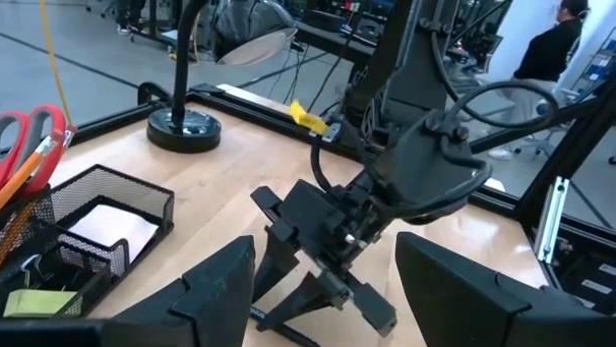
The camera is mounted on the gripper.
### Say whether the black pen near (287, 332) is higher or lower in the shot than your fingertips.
The black pen near (287, 332) is lower in the shot.

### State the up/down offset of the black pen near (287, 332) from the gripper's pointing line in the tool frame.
You need 17.9 cm down.

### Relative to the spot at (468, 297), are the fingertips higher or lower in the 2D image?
In the 2D image, the fingertips appear higher than the spot at (468, 297).

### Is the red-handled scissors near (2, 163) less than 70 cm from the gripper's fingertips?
Yes

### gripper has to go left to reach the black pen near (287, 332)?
Yes

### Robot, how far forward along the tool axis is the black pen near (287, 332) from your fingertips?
Around 14.8 cm forward.

